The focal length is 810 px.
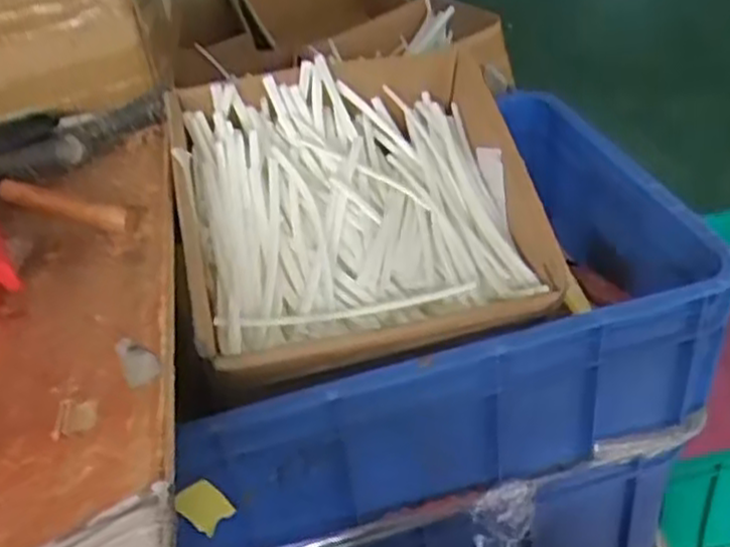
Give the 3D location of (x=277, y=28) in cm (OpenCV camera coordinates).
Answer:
(-26.0, -72.9, 241.0)

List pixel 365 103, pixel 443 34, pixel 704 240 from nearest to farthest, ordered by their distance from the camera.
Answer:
pixel 704 240
pixel 365 103
pixel 443 34

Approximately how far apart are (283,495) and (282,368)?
122mm

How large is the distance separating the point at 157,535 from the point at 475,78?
0.563 m

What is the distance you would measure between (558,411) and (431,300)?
15.1 centimetres

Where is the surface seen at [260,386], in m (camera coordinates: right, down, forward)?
(-0.086, 0.093, 0.666)

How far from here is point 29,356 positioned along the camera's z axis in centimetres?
57.4

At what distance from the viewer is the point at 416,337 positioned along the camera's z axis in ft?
2.197

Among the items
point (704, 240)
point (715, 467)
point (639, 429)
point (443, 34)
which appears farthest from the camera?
point (443, 34)

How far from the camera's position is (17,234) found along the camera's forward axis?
0.695m

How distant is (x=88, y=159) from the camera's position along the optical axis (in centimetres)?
77.5

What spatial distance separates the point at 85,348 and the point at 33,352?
0.126 ft

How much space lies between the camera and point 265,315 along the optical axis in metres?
0.729

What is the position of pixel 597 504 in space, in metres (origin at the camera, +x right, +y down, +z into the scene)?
(0.239, 0.237, 0.833)

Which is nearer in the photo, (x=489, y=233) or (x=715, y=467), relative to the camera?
(x=489, y=233)

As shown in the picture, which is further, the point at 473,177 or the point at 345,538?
the point at 473,177

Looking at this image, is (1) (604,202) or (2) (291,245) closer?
(2) (291,245)

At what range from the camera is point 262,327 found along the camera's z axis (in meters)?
0.717

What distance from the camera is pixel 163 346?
1.872 ft

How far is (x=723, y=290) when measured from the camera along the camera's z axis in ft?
2.224

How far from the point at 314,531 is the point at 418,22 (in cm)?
127.4

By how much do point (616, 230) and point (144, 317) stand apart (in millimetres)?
520

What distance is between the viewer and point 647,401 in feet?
2.448
